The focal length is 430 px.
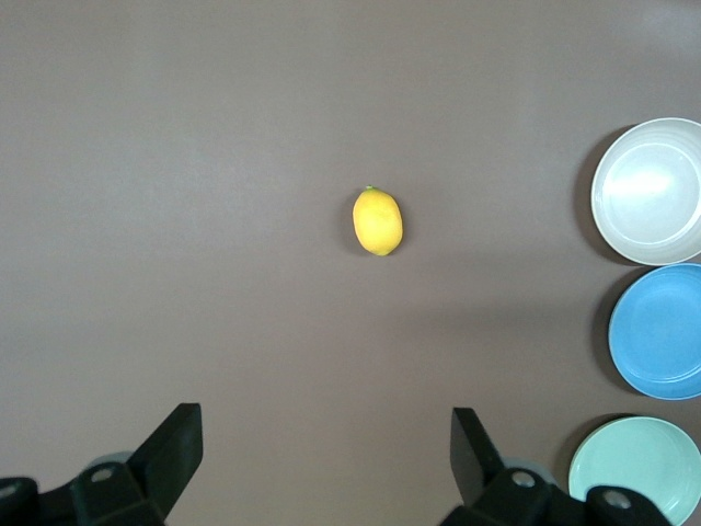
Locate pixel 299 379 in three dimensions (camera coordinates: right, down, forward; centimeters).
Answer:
(-7.9, 16.4, 62.0)

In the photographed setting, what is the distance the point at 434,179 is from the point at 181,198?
35.3 centimetres

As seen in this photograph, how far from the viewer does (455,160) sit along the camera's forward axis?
1.927 ft

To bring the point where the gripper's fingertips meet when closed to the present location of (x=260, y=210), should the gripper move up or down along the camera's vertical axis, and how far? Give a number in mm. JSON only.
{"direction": "up", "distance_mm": 141}

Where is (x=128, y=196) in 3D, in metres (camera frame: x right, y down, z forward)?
(-0.314, -0.099, 0.587)

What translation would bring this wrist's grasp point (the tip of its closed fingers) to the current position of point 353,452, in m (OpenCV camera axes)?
(0.009, 0.214, 0.470)

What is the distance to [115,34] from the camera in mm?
563

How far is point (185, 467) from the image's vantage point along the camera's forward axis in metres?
0.14

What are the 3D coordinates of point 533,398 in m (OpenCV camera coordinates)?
(0.268, 0.194, 0.628)

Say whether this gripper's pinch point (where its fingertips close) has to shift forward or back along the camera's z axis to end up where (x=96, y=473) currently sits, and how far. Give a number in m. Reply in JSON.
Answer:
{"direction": "back", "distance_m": 0.060}

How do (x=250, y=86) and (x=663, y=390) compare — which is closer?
(x=250, y=86)

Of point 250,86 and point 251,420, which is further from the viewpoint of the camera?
point 251,420

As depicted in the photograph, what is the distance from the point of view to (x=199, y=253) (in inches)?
23.53

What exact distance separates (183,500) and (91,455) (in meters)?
0.15

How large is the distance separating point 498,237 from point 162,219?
0.47 meters

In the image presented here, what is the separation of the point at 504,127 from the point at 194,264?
473mm

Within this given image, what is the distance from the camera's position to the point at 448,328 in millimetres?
614

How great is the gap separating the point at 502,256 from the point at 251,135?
15.33 inches

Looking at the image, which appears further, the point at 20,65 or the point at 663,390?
the point at 663,390

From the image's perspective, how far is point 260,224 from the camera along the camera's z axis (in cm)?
59.4

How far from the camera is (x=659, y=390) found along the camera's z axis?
0.61m

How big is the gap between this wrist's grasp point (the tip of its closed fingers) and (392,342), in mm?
459

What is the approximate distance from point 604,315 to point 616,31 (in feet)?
1.29

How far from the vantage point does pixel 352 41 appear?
568 millimetres

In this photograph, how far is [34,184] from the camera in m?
0.58
